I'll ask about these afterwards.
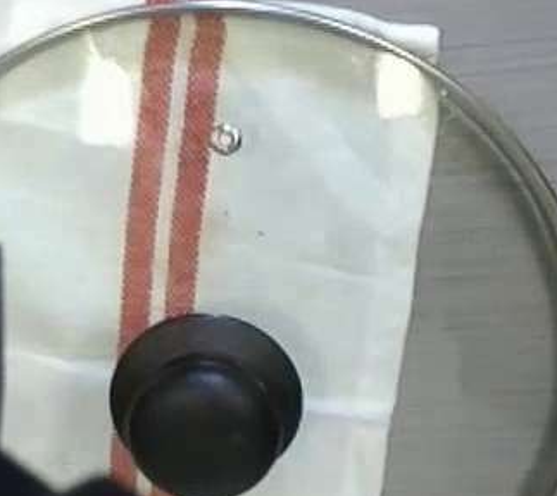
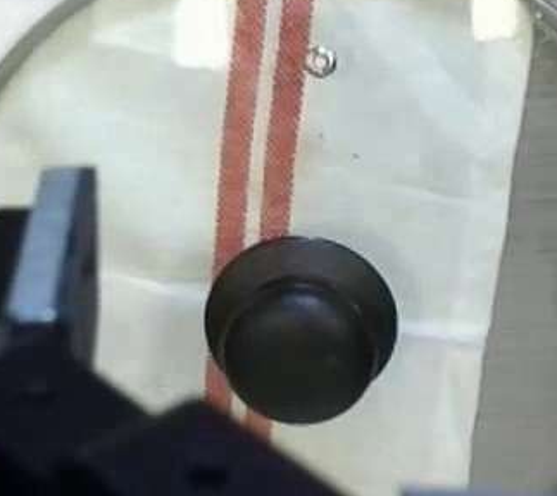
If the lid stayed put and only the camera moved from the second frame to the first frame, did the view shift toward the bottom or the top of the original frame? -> the top
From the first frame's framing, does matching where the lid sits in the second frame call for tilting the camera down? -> yes
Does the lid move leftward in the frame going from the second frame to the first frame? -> yes
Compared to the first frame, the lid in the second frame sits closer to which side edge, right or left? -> right
